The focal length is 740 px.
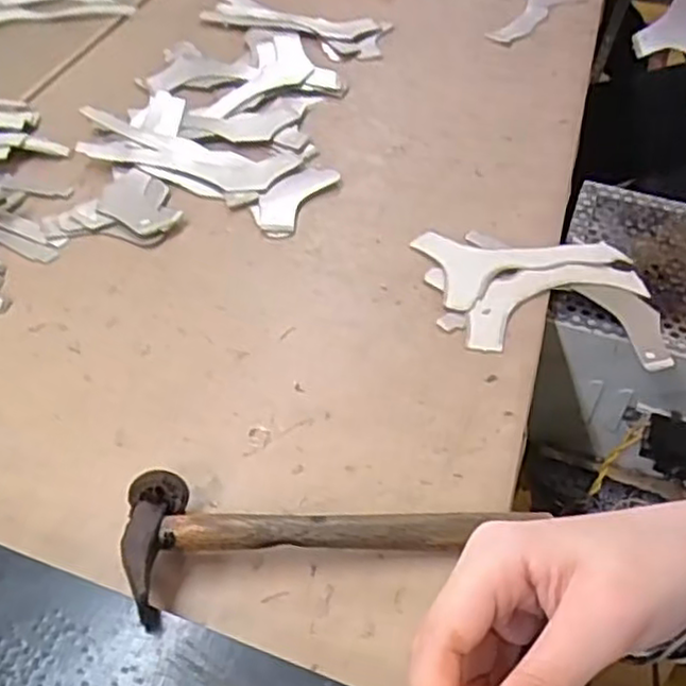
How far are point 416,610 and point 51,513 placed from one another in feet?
0.72

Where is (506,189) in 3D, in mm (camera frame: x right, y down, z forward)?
(147, -136, 668)

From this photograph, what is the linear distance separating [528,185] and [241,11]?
1.380ft

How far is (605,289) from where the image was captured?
583 mm

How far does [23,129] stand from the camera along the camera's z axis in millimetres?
700

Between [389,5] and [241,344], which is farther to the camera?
[389,5]

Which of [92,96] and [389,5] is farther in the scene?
[389,5]

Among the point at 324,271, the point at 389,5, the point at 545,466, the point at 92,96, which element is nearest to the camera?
the point at 324,271

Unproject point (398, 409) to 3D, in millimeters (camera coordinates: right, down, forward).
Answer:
(38, 45, 489)

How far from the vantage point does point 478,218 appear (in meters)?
0.64

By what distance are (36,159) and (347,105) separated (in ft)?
0.96

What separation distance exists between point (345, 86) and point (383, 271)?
0.29 meters

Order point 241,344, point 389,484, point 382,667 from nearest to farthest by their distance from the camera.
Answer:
1. point 382,667
2. point 389,484
3. point 241,344

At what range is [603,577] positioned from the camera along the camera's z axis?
21.9cm

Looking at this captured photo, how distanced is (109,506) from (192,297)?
7.15 inches

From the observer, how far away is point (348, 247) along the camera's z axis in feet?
2.00

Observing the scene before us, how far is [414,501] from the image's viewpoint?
0.44m

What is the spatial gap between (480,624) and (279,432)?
26.8cm

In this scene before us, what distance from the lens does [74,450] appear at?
47.1 centimetres

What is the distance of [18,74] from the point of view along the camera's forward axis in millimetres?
820

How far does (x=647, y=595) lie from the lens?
0.708 ft

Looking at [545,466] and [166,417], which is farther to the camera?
[545,466]

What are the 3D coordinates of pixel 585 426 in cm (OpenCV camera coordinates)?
(21.7, 7.5, 64.4)
